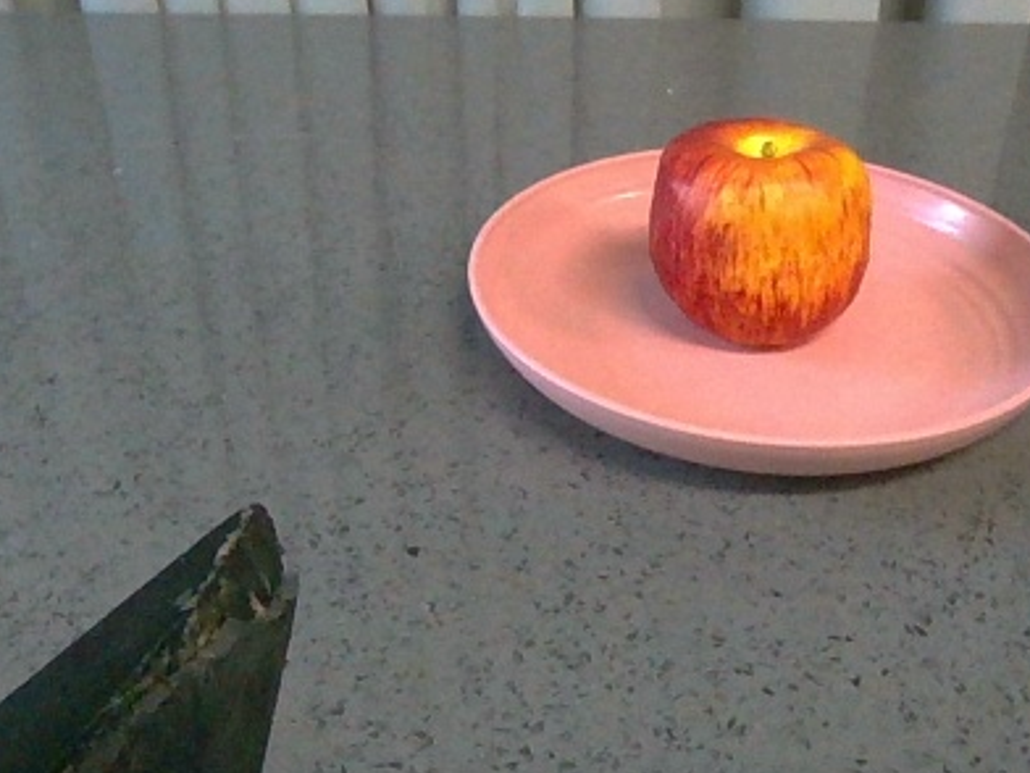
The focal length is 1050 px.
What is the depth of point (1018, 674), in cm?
23.6
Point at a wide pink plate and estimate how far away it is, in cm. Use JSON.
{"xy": [960, 329], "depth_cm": 34.8}
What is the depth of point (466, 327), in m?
0.36
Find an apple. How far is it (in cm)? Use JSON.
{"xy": [760, 198], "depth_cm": 30.8}
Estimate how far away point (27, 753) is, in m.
0.07
